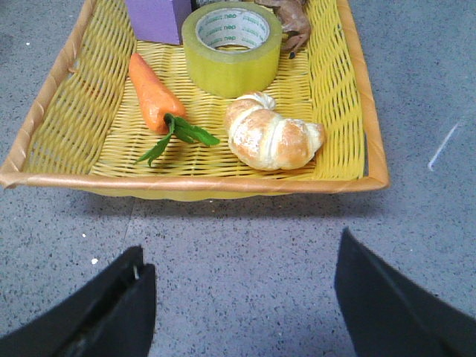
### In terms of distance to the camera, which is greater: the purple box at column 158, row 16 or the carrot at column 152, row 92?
the purple box

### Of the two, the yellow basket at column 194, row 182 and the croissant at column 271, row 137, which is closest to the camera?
the yellow basket

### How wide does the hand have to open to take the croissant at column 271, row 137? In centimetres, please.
5.2 centimetres

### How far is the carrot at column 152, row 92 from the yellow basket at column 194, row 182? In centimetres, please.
13.6 centimetres

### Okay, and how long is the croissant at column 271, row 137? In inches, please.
3.5 inches

